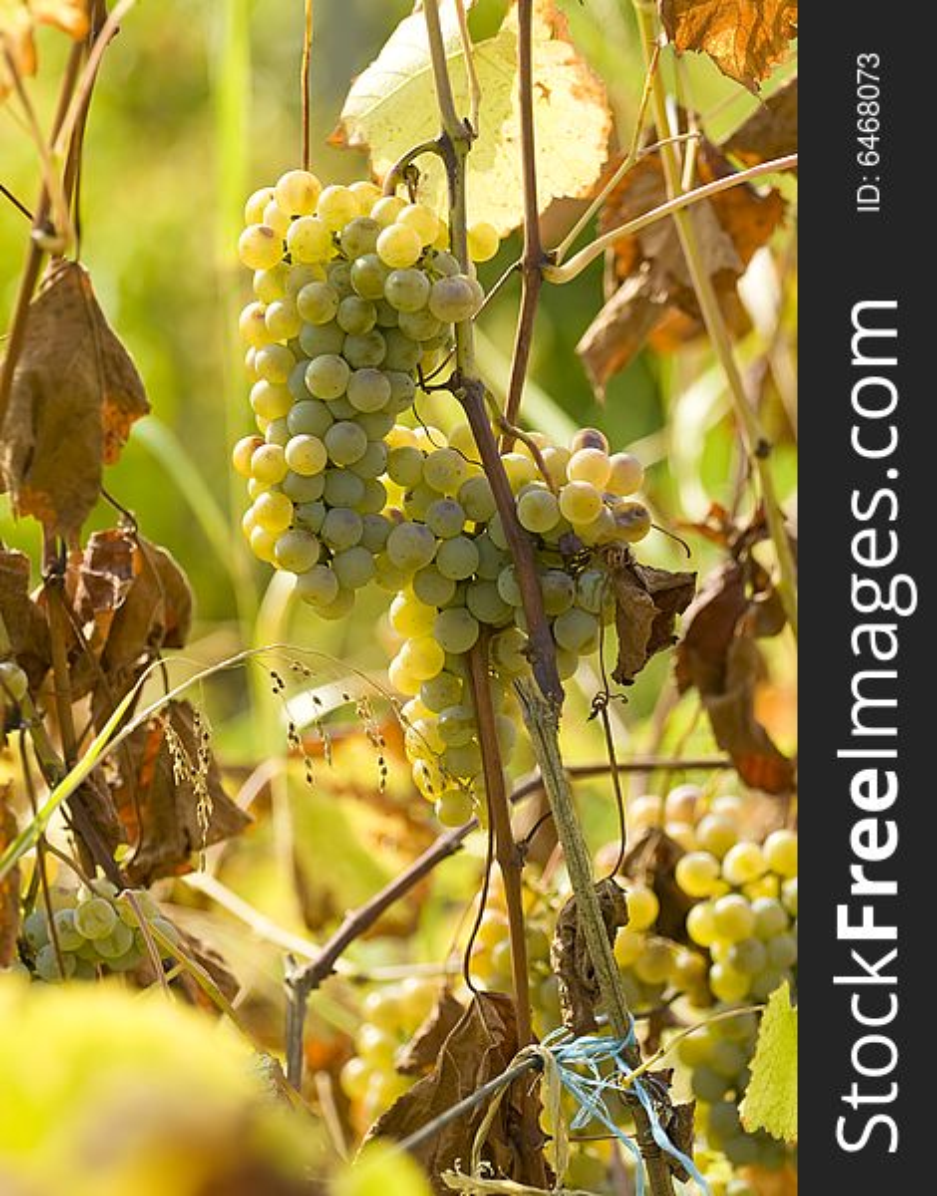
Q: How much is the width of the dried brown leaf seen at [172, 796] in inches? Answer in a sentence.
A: Width-wise, the dried brown leaf seen at [172, 796] comes in at 2.1 inches.
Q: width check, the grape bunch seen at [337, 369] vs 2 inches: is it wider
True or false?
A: True
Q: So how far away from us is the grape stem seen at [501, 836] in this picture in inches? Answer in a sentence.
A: The camera is separated from the grape stem seen at [501, 836] by 34.0 inches.
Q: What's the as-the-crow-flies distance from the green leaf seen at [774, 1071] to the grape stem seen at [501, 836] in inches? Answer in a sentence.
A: The estimated distance from the grape stem seen at [501, 836] to the green leaf seen at [774, 1071] is 6.0 inches.
